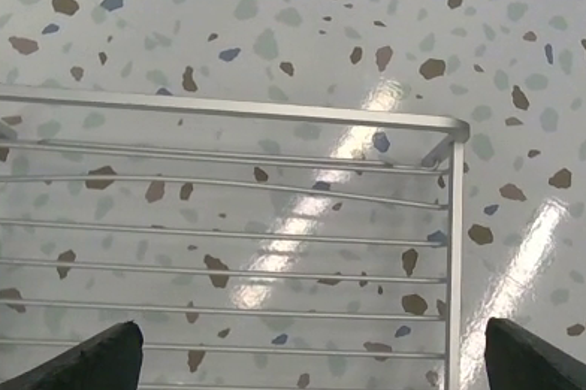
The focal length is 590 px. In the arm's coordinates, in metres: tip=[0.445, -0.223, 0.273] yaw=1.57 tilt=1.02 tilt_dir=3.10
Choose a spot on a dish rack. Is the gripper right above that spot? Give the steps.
Dish rack: at (284, 277)
Spot straight below the gripper: (301, 334)
Offset right in the picture ≈ -0.013 m
Offset up in the picture ≈ 0.039 m
Picture right, in the arm's axes = (cos(yaw), sin(yaw)) = (cos(1.57), sin(1.57)) = (0.001, 1.000)
Picture up, in the arm's axes = (-sin(yaw), cos(yaw)) = (-1.000, 0.001)
Move = offset right · picture right + offset up · picture up = -0.013 · (0.001, 1.000) + 0.039 · (-1.000, 0.001) = (-0.039, -0.013) m
Target = tip + move = (0.445, -0.223) + (-0.039, -0.013) = (0.406, -0.236) m
Length of the move = √((-0.039)² + (-0.013)²) = 0.041 m
Lined up (within 0.02 m)? 0.041 ≥ 0.02, so no
